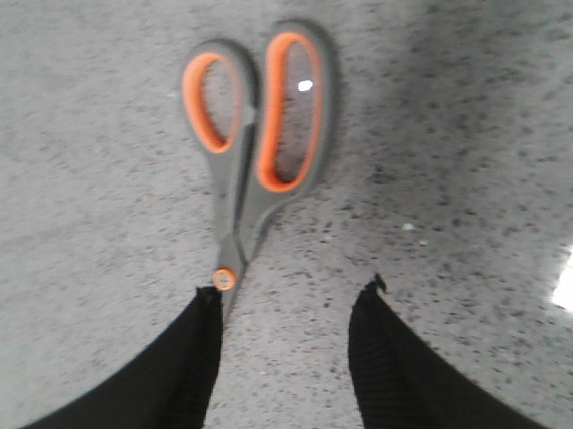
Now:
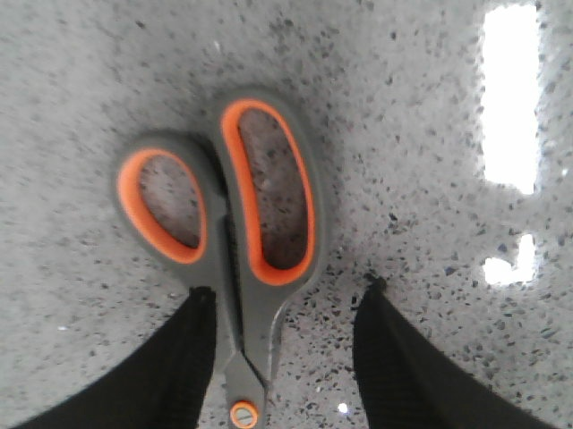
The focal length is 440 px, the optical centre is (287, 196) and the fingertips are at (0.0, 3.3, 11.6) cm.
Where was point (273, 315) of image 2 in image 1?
[263, 213]
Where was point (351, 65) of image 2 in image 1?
[388, 26]
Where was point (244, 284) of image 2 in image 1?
[251, 182]
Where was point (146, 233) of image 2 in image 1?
[195, 120]
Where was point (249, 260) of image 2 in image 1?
[259, 165]
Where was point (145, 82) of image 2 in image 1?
out of view
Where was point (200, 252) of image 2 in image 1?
[226, 147]
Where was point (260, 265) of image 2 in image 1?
[265, 171]
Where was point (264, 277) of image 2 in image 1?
[265, 181]
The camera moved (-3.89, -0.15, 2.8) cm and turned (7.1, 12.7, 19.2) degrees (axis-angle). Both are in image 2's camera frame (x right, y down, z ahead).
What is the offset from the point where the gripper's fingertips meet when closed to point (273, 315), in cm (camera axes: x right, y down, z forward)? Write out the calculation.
Match in image 1: (263, 213)
Lens distortion: small
Without the rotation = (263, 213) rotated by (-7.1, -12.7, -19.2) degrees = (180, 293)
Shift in x = 180 - 273 = -93 px
Pixels from centre = 180 - 287 = -107 px
Depth = (focal length · move right - pixels from centre · move ahead) / shift = (440 · (-3.89) - (-107) · 2.8) / (-93) = (-1711.6 - (-299.6)) / (-93) = -1412 / (-93) = 15.2 cm
Right of the camera = (x - centre x) · depth / focal length = (273 - 287) · 15.2 / 440 = -0.5 cm
Down from the camera = (y - centre y) · depth / focal length = (315 - 196) · 15.2 / 440 = 4.1 cm
From the fingertips = (right, down, depth) - fingertips = (-0.5, 4.1, 15.2) - (0.0, 3.3, 11.6) = (-0.5, 0.8, 3.6) cm
Would the fingertips close on that exact spot? no
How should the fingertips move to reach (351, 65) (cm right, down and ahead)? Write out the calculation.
Match in image 1: (388, 26)
Lens distortion: small
Without the rotation = (388, 26) rotated by (-7.1, -12.7, -19.2) degrees = (239, 81)
Shift in x = 239 - 351 = -112 px
Pixels from centre = 239 - 287 = -48 px
Depth = (focal length · move right - pixels from centre · move ahead) / shift = (440 · (-3.89) - (-48) · 2.8) / (-112) = (-1711.6 - (-134.4)) / (-112) = -1577.2 / (-112) = 14.1 cm
Right of the camera = (x - centre x) · depth / focal length = (351 - 287) · 14.1 / 440 = 2.1 cm
Down from the camera = (y - centre y) · depth / focal length = (65 - 196) · 14.1 / 440 = -4.2 cm
From the fingertips = (right, down, depth) - fingertips = (2.1, -4.2, 14.1) - (0.0, 3.3, 11.6) = (2.1, -7.5, 2.5) cm
Would the fingertips close on that exact spot? no
